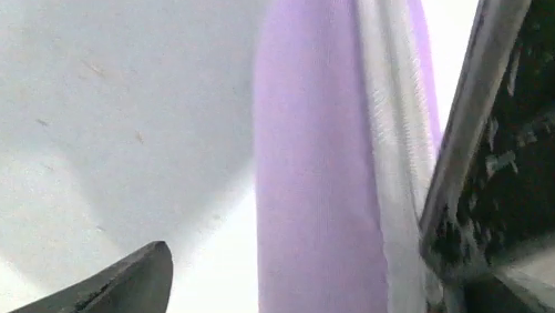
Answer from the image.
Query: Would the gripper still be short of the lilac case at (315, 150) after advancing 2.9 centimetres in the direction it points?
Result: No.
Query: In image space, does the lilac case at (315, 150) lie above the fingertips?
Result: Yes.
